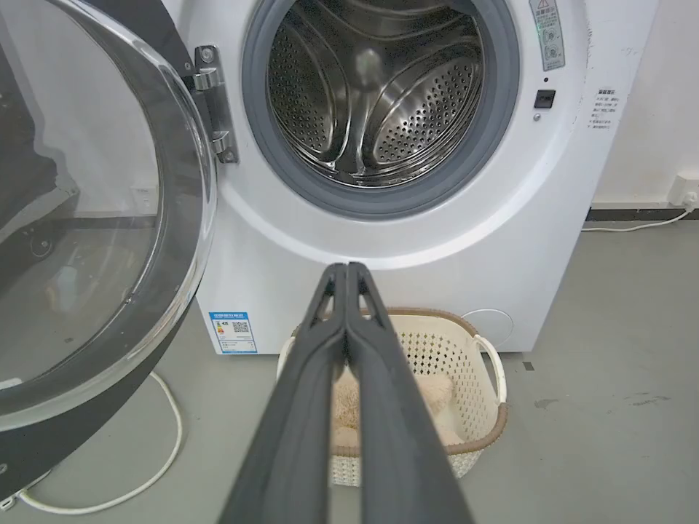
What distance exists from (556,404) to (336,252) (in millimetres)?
471

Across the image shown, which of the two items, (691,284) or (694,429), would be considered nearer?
(694,429)

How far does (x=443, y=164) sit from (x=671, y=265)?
2.807 feet

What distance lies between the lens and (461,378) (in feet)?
1.938

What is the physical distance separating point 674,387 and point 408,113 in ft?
2.438

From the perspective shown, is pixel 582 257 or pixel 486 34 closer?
pixel 486 34

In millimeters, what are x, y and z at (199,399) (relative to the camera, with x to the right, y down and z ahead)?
(-272, 248, 651)

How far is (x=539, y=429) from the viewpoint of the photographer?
580 millimetres

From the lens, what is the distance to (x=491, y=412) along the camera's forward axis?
0.474 metres

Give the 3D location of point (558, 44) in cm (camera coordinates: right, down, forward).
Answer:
(24.0, -25.1, 39.0)

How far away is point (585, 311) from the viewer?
796 millimetres

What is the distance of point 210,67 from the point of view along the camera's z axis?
415mm

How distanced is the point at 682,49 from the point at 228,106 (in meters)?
1.110

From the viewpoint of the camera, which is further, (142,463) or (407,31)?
(407,31)

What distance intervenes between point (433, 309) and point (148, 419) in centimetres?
52.7

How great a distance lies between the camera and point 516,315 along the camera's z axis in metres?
0.614

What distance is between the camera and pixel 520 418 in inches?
23.65

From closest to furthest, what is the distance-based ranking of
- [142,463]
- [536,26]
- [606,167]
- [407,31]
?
[536,26] → [142,463] → [407,31] → [606,167]

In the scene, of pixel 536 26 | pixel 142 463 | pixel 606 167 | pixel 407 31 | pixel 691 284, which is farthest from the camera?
pixel 606 167

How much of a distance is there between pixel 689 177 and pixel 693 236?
177 mm

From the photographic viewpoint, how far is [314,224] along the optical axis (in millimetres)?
538

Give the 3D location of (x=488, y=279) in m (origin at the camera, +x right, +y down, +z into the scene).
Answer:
(0.223, 0.028, 0.567)

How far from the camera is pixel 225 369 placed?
70.1 cm
